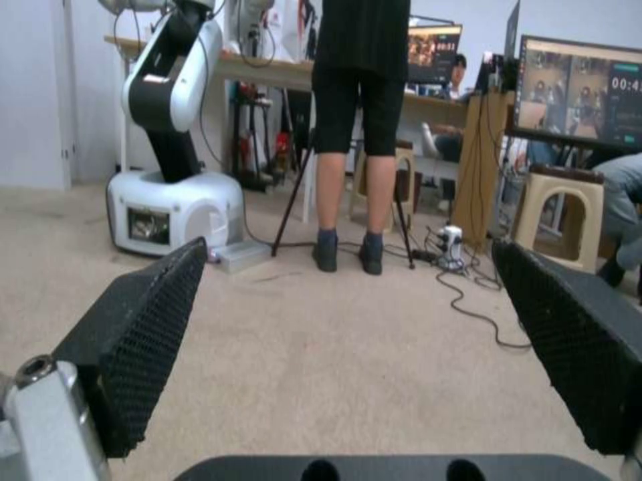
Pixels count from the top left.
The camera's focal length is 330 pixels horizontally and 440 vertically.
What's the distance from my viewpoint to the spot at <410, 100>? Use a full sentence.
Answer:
Looking through the camera, the spot at <410, 100> is about 231.0 cm away.
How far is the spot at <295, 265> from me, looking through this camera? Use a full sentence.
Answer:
The spot at <295, 265> sits 143.6 cm from the camera.
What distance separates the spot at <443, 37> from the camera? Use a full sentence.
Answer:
The distance from the camera to the spot at <443, 37> is 235.0 cm.
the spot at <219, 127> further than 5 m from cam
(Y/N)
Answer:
N
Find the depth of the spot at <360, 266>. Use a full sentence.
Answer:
The distance from the camera to the spot at <360, 266> is 153.0 cm.
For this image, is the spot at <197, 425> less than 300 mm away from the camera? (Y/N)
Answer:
N
